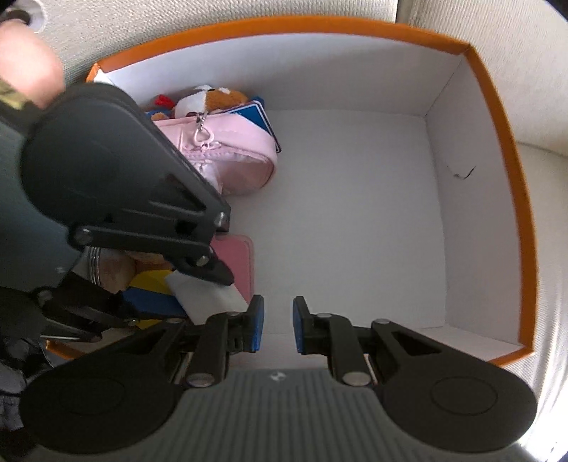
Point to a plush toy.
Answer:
[213, 98]

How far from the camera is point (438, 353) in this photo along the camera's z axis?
0.06 metres

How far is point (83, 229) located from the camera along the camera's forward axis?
73 mm

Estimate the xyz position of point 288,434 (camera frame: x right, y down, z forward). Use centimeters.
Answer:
(0.1, 3.7, 4.1)

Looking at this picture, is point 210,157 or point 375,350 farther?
point 210,157

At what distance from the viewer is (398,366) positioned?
0.06 m

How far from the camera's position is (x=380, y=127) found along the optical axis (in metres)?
0.23

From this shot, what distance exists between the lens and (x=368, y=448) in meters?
0.04

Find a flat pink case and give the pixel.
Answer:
(240, 259)

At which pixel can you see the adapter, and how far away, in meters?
(209, 293), 0.168 meters

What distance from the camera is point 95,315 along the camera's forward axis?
0.10 metres

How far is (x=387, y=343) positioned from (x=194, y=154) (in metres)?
0.17

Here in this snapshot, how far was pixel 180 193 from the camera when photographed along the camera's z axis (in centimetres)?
10.9

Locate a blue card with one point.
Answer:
(257,117)

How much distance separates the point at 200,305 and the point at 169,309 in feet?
0.07

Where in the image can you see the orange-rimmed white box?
[497, 117]

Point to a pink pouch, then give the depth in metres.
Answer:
(231, 160), 0.183 metres

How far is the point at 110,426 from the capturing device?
3.5 centimetres

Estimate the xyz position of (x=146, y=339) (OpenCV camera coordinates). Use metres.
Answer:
(-0.045, 0.032, 0.073)

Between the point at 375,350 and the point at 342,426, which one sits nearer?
the point at 342,426

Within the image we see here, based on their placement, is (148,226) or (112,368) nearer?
(112,368)

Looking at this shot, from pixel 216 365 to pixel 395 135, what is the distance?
25.3 centimetres

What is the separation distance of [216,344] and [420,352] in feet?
0.20
